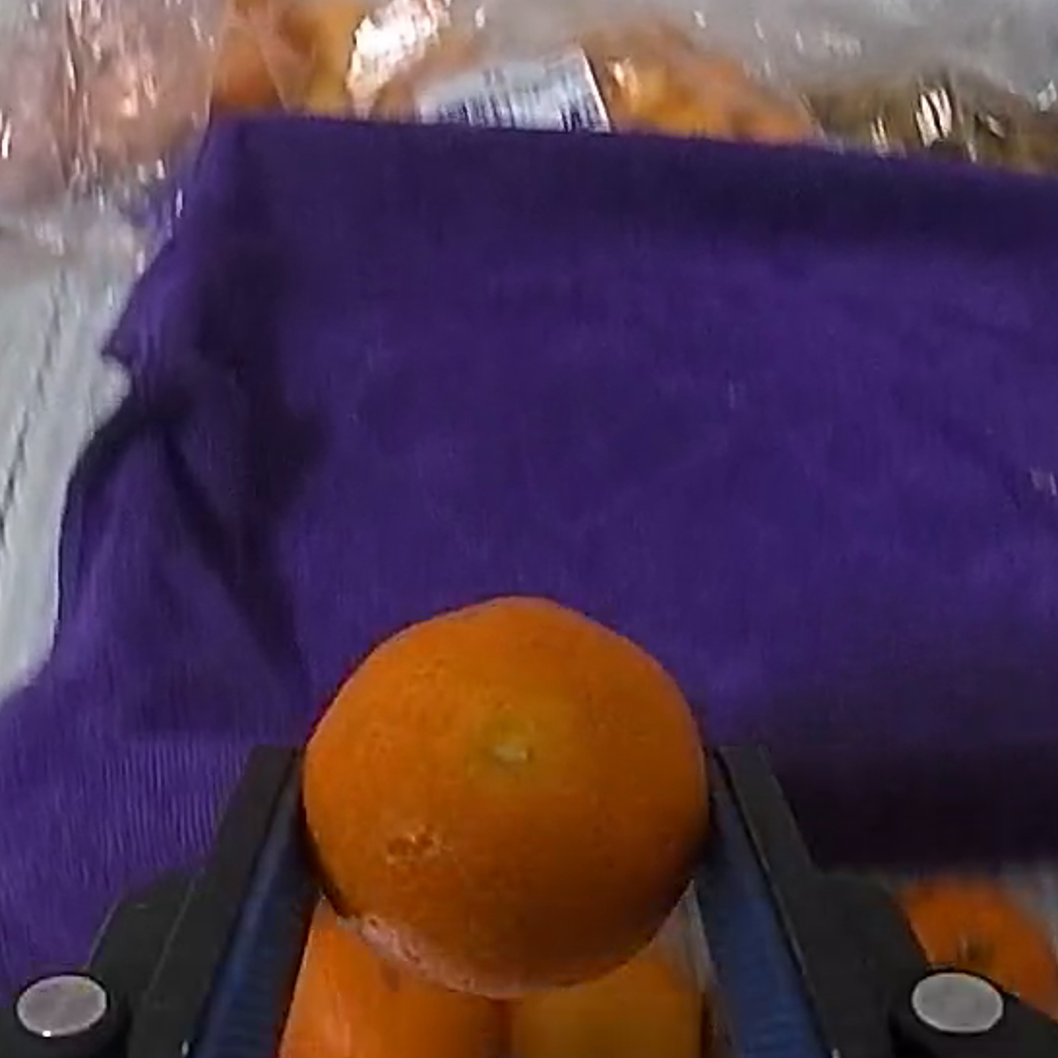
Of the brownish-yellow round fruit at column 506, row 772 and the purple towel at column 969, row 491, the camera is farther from the purple towel.
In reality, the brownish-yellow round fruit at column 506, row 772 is 3.8 centimetres wide.
